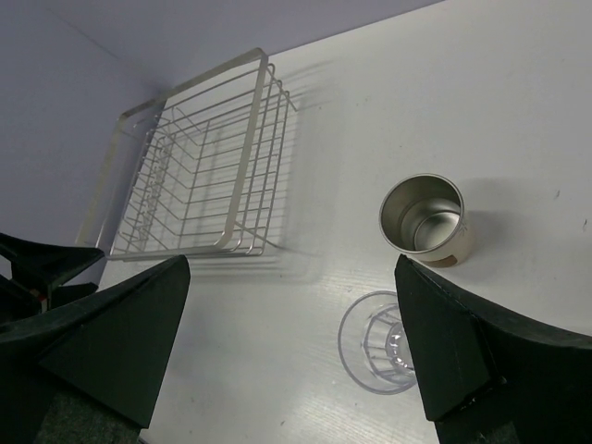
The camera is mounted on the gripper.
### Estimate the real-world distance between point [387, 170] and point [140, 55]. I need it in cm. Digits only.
66.0

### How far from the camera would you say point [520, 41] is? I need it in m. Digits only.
0.419

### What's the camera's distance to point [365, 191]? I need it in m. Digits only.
0.472

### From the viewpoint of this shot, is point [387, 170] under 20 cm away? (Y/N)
N

